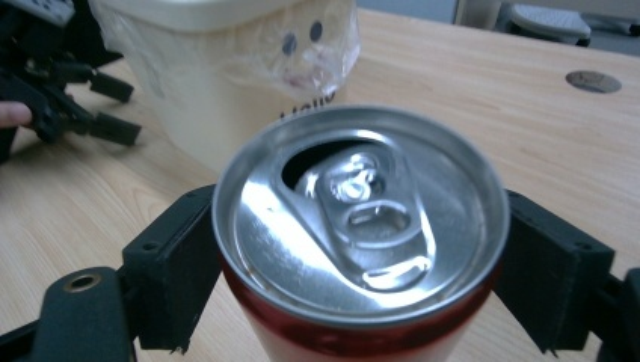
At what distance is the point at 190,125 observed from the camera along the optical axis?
0.262 m

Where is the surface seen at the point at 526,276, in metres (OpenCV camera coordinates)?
(0.050, 0.023, 0.078)

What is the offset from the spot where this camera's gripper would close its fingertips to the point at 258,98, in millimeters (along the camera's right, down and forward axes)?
(-50, -65, 110)

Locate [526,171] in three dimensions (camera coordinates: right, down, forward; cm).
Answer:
(17.1, -0.9, 26.9)

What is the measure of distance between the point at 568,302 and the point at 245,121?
204 millimetres

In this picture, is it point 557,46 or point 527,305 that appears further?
point 557,46

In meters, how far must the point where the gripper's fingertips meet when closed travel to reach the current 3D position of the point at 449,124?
0.248

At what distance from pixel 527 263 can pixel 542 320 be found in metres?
0.013

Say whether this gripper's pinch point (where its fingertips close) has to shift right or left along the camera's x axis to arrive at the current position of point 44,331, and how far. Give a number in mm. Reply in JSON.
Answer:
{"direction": "left", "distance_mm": 51}

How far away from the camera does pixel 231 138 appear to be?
23.8cm

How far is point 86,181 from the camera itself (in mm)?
300

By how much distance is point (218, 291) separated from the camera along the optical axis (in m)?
0.212

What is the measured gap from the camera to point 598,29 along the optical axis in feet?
5.821

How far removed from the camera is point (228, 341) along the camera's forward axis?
0.623ft

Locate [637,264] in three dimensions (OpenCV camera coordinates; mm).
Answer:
(202, 52, 206)

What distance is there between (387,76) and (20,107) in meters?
0.359

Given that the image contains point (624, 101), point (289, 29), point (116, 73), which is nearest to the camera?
point (289, 29)

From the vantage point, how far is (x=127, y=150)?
0.328 m

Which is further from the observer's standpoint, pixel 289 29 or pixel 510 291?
pixel 289 29

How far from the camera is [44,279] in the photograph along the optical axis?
229mm

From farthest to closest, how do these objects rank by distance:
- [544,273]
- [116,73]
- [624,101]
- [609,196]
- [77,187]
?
[116,73] → [624,101] → [77,187] → [609,196] → [544,273]

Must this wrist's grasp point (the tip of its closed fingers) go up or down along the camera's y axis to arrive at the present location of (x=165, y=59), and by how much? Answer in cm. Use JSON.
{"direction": "up", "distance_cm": 8.7}

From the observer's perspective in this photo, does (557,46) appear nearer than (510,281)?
No

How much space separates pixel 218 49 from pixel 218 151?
3.71 inches

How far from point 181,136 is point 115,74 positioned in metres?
0.259

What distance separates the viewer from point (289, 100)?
0.237 meters

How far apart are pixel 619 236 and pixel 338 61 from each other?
22.9 cm
